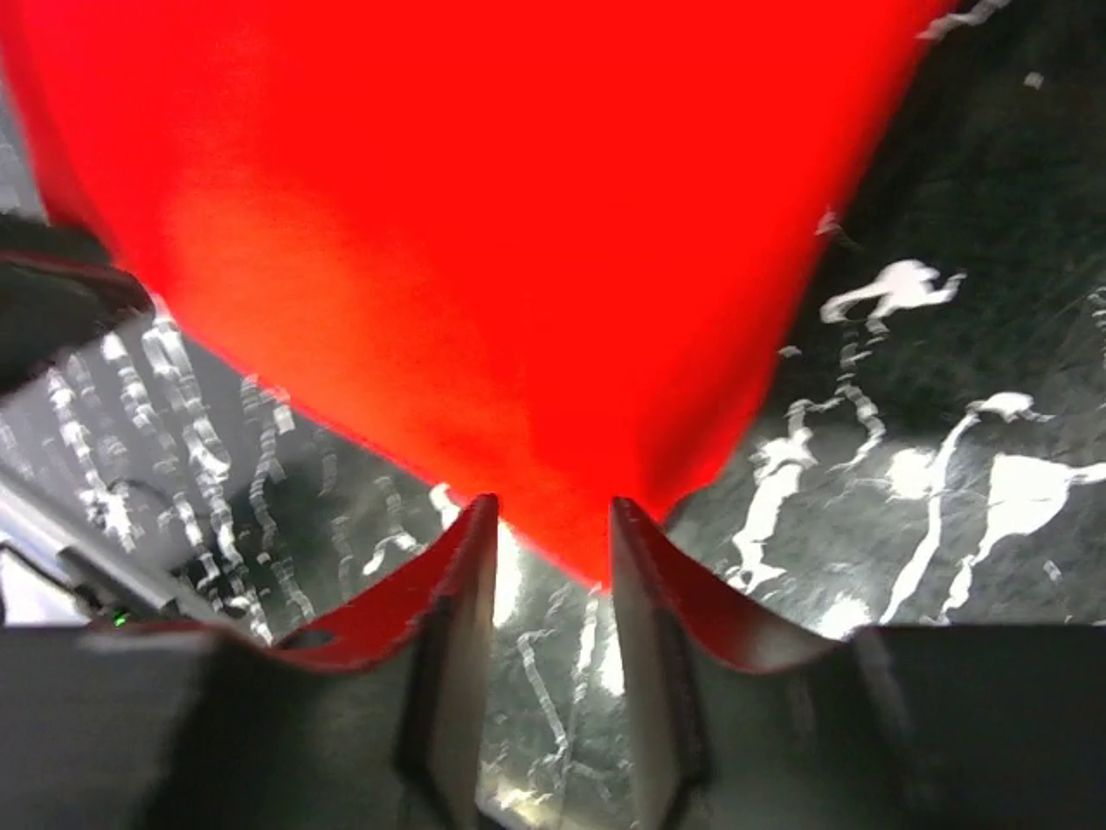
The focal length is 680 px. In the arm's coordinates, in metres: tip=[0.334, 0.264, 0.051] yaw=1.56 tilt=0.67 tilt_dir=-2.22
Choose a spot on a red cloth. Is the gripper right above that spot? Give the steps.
Red cloth: pixel (503, 242)
Going straight down, the gripper lands at: (629, 440)
Gap right in the picture ≈ -0.033 m
Gap up in the picture ≈ 0.050 m
Picture right, in the arm's axes = (cos(yaw), sin(yaw)) = (cos(1.56), sin(1.56)) = (0.011, 1.000)
Picture up, in the arm's axes = (-sin(yaw), cos(yaw)) = (-1.000, 0.011)
Move = gap right * picture right + gap up * picture up = -0.033 * (0.011, 1.000) + 0.050 * (-1.000, 0.011) = (-0.050, -0.032) m
Goal = tip + move = (0.334, 0.264) + (-0.050, -0.032) = (0.284, 0.232) m
Distance to move = sqrt((-0.050)^2 + (-0.032)^2) = 0.059 m
Lined up (within 0.02 m)? 0.059 >= 0.02, so no
